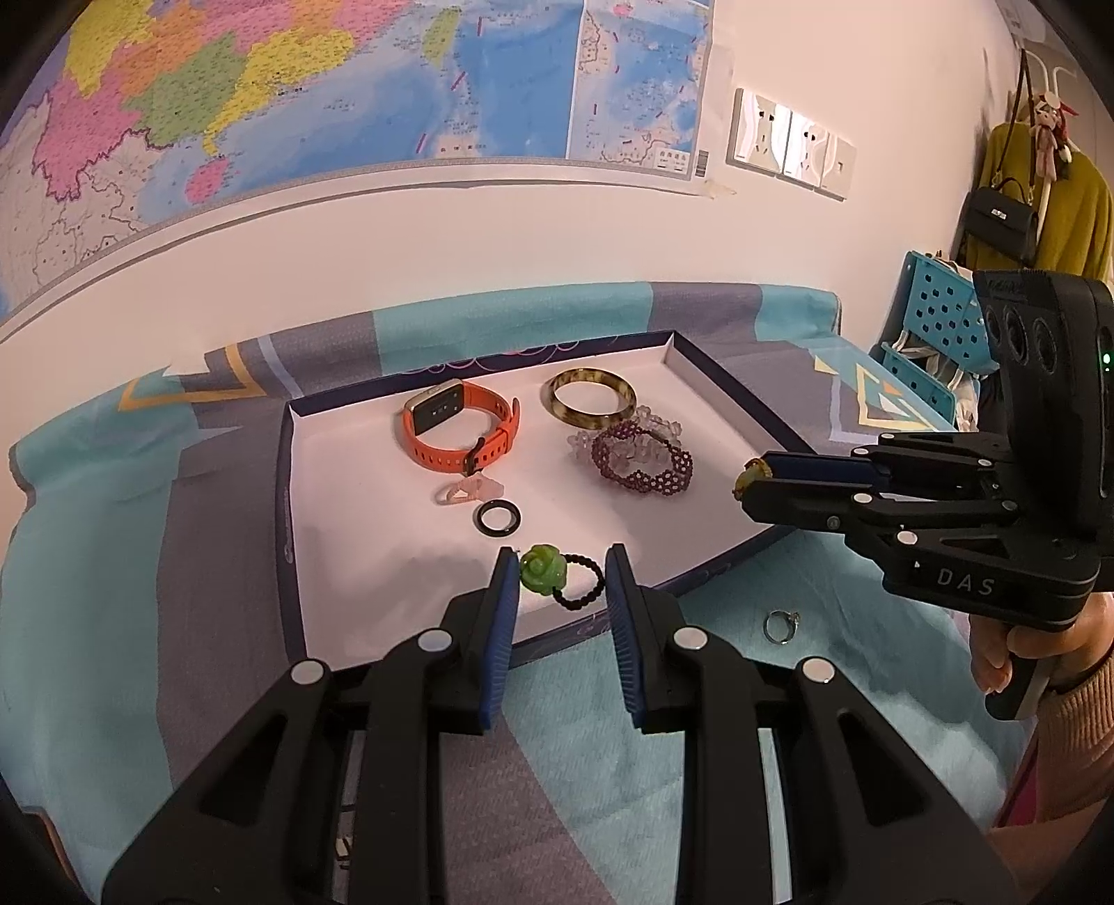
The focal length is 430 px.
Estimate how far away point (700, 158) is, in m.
0.327
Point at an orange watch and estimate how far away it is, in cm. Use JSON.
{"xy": [435, 404], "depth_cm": 25.4}
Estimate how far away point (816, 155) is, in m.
0.358
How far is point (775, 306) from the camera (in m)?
0.469
